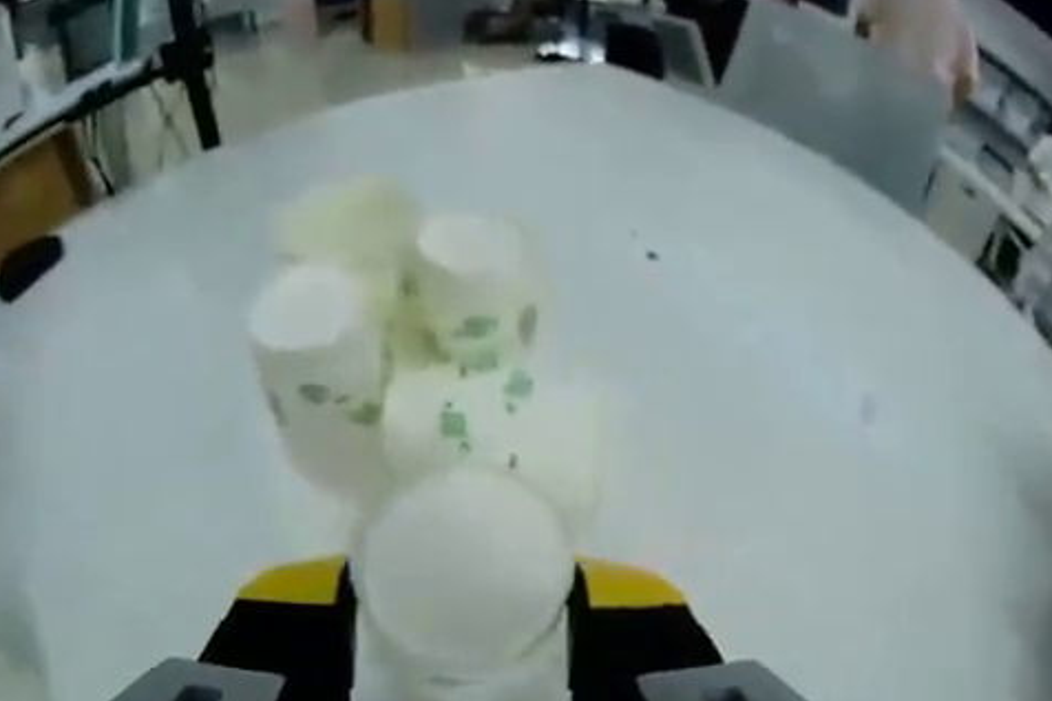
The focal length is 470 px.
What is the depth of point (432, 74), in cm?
348.3
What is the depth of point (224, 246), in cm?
35.0
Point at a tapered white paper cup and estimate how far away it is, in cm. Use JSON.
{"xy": [317, 339], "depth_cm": 16.3}
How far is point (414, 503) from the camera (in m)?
0.107
